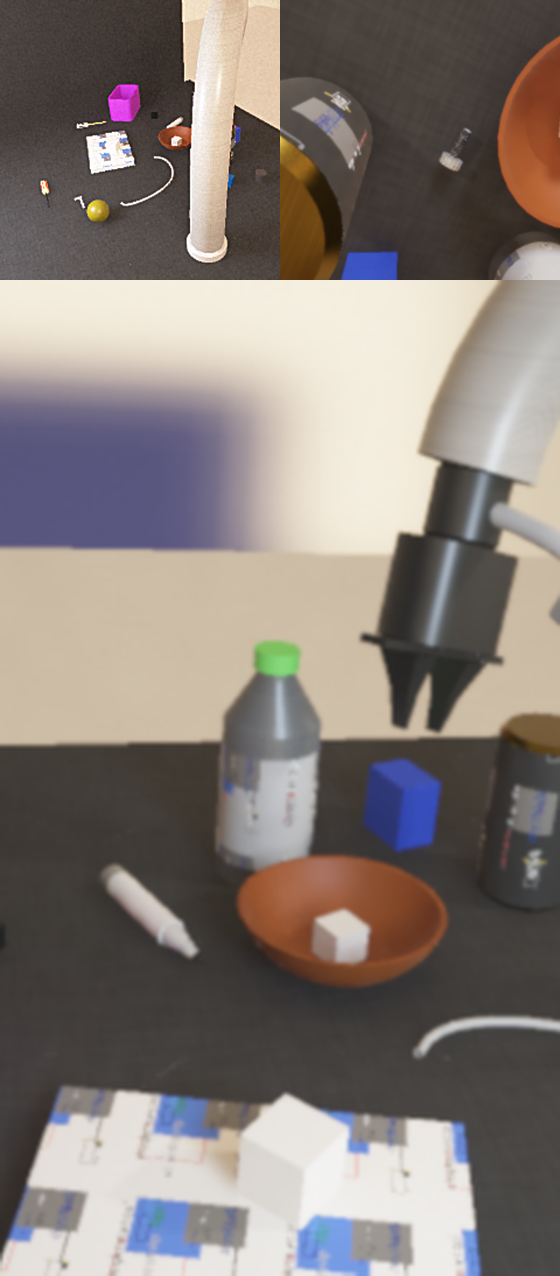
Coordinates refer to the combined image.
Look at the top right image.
The picture puts the spot at pixel (x=490, y=80) at a depth of 21 centimetres.
distance from the spot at pixel (x=490, y=80) to the spot at pixel (x=458, y=63) is roughly 2 centimetres
Along the camera's viewing axis, the spot at pixel (x=415, y=237) is 23 centimetres out.
Relative to the camera, the bolt at (x=454, y=151) sits at a depth of 21 centimetres.
